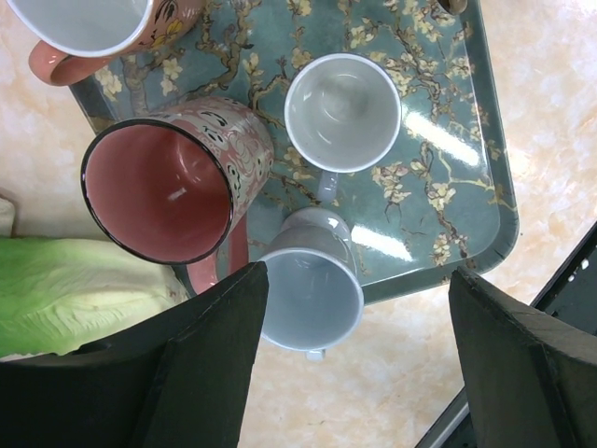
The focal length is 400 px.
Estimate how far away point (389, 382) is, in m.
0.439
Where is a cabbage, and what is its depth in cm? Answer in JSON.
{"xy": [49, 294], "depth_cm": 30.0}
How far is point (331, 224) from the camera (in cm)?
34.8
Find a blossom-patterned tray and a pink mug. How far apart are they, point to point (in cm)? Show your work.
Blossom-patterned tray: pixel (425, 207), depth ≈ 35.3 cm
Pink mug: pixel (175, 163), depth ≈ 31.8 cm
Offset across the image ≈ 20.7 cm
Depth offset = 35.3 - 31.8 = 3.5 cm
Straight-line distance = √(offset across the image² + depth offset²) = √(20.7² + 3.5²) = 21.0 cm
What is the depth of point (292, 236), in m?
0.291
